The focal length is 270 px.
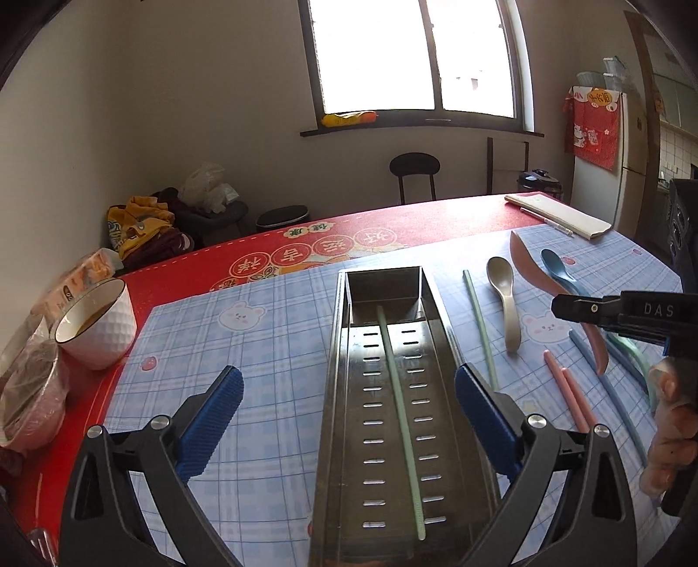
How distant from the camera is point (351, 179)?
1.197 m

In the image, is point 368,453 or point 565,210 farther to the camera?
point 565,210

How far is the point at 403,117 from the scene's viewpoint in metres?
1.149

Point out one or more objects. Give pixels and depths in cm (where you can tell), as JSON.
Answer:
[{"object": "black stool", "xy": [415, 163], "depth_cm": 113.9}, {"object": "white bowl", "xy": [98, 323]}, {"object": "steel utensil tray", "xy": [345, 332]}]

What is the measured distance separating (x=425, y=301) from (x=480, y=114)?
5.304 feet

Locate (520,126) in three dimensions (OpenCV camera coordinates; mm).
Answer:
(1177, -1113, 1290)

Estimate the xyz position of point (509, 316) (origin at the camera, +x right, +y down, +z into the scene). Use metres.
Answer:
(0.157, 0.025, 0.227)

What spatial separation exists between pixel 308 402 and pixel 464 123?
59.53 inches

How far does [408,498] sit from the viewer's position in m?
0.129

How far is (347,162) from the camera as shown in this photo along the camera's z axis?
45.39 inches

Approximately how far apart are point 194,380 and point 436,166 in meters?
1.279

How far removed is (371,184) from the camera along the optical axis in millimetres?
1229

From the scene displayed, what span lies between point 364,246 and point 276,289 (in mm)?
160

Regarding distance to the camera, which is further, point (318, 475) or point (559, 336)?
point (559, 336)

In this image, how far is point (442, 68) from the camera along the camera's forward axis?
1076 millimetres

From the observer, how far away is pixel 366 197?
125.5cm

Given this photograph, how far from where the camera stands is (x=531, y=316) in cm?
24.4

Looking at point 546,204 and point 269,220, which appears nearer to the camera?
point 546,204
